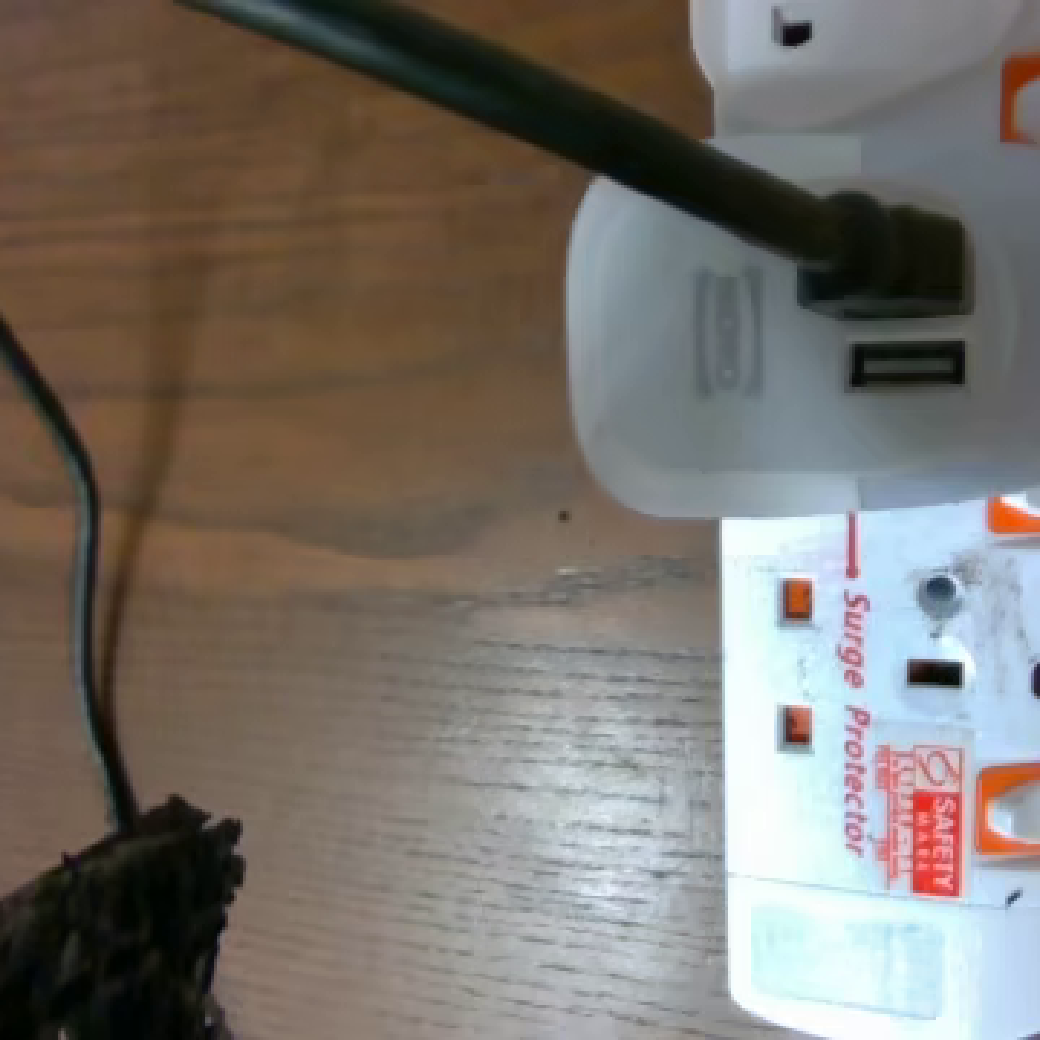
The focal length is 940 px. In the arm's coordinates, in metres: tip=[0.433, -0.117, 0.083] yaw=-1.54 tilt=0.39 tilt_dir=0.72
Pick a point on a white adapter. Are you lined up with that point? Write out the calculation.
White adapter: pixel (764, 408)
Where the gripper would land: (752, 669)
Gap right in the picture ≈ 0.005 m
Gap up in the picture ≈ 0.045 m
Picture right, in the arm's axes = (cos(yaw), sin(yaw)) = (cos(-1.54), sin(-1.54)) = (0.031, -1.000)
Picture up, in the arm's axes = (-sin(yaw), cos(yaw)) = (1.000, 0.031)
Move = gap right × picture right + gap up × picture up = 0.005 × (0.031, -1.000) + 0.045 × (1.000, 0.031) = (0.045, -0.004) m
New position = tip + move = (0.433, -0.117) + (0.045, -0.004) = (0.478, -0.121) m
Distance to move = √(0.045² + (-0.004)²) = 0.045 m
Lined up (within 0.02 m)? 0.045 ≥ 0.02, so no
